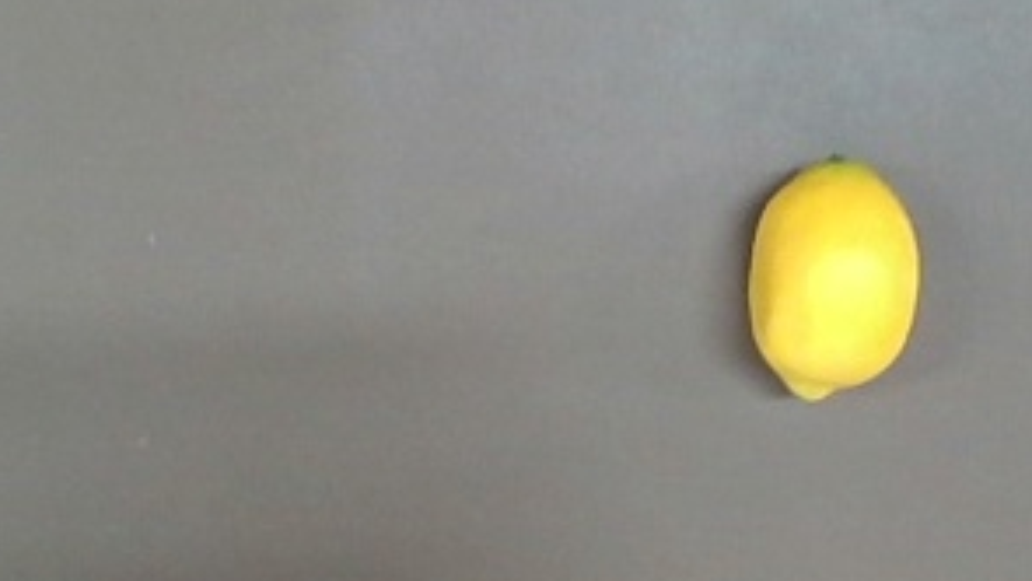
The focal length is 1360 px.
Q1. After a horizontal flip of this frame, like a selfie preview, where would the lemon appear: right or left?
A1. left

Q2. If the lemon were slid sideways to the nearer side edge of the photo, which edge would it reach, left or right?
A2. right

